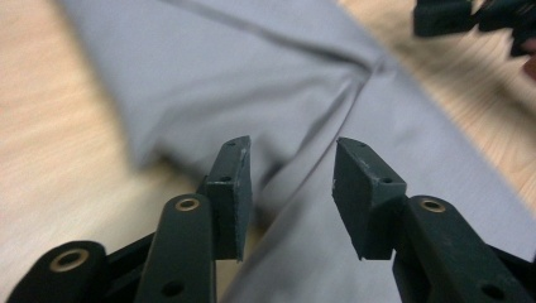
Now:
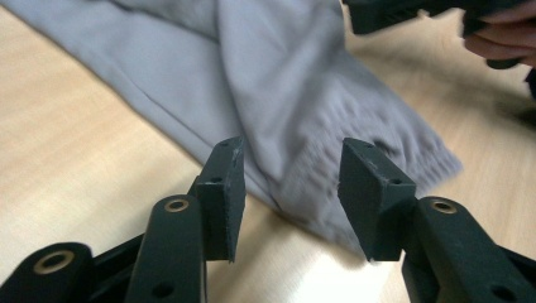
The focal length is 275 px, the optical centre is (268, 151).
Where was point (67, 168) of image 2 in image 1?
hidden
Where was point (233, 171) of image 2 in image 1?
on the gripper
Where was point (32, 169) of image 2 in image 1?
hidden
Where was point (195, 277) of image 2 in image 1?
on the gripper
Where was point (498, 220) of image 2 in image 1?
out of view
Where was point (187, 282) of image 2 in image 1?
on the gripper
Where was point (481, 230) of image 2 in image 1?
on the gripper
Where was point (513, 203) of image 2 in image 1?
out of view
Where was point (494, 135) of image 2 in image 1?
out of view
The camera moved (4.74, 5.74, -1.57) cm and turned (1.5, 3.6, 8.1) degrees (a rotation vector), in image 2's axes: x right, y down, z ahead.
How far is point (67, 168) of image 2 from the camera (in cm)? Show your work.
In image 1: hidden, so can't triangulate
Depth ≈ 13.4 cm
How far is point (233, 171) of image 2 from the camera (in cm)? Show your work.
In image 1: it moves with the camera, so can't triangulate
Depth ≈ 7.9 cm
